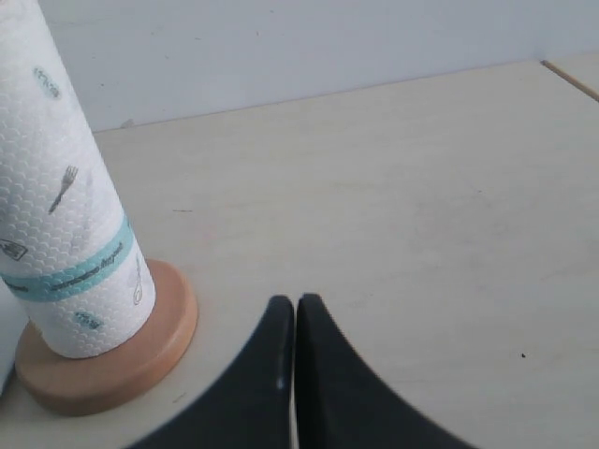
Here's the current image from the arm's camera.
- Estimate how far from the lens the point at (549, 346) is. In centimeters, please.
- approximately 29 centimeters
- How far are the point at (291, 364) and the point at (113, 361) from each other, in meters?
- approximately 0.25 meters
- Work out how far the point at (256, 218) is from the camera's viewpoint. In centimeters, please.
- approximately 45 centimeters
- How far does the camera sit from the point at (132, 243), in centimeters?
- approximately 30 centimeters
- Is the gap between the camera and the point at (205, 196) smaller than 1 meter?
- yes
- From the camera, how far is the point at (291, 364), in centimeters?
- approximately 9 centimeters
